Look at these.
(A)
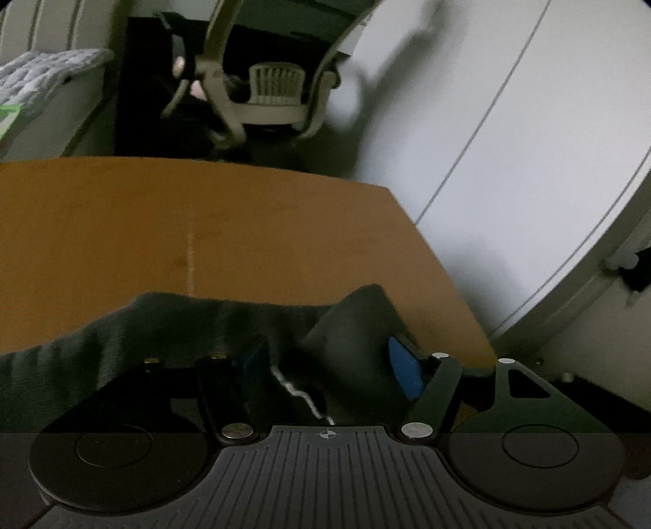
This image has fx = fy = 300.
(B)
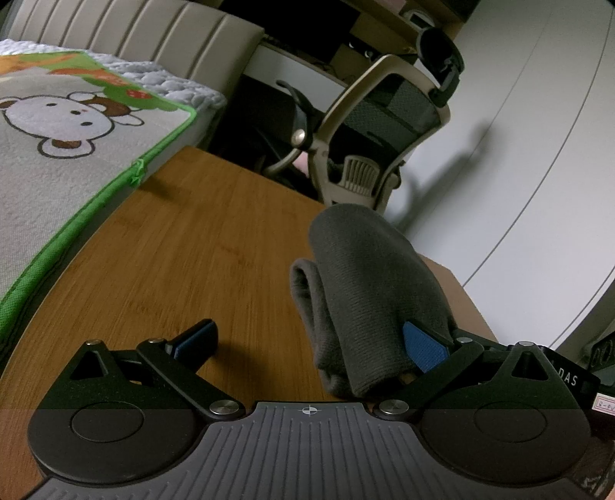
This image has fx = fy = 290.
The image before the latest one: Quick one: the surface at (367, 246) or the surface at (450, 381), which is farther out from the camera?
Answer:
The surface at (367, 246)
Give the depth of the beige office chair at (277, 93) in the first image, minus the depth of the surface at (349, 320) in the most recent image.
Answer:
0.561m
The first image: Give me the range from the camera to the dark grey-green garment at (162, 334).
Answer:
0.146m
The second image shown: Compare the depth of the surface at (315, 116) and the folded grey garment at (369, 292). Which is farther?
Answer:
The surface at (315, 116)
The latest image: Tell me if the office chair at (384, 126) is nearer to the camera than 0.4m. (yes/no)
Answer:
No
